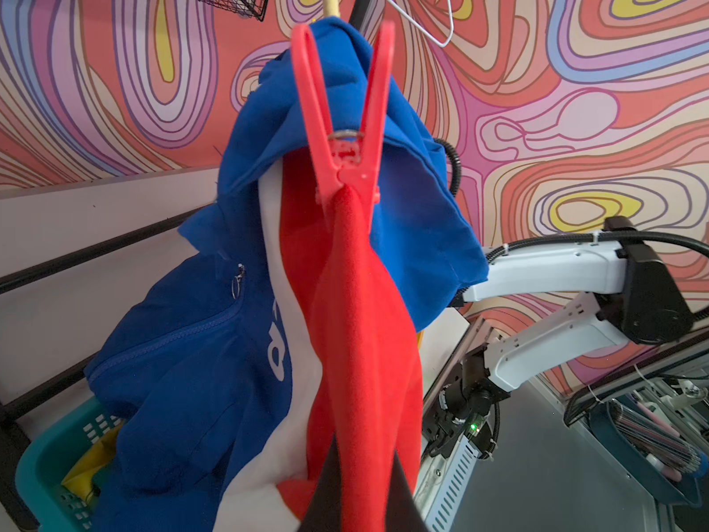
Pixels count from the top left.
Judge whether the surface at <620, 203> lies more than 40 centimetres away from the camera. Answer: yes
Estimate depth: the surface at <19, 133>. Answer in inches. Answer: about 19.3 inches
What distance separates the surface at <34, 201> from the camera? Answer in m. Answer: about 0.513 metres
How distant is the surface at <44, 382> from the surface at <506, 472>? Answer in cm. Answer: about 73.0 centimetres
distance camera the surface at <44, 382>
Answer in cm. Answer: about 35.4 centimetres
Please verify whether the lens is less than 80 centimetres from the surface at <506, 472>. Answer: yes
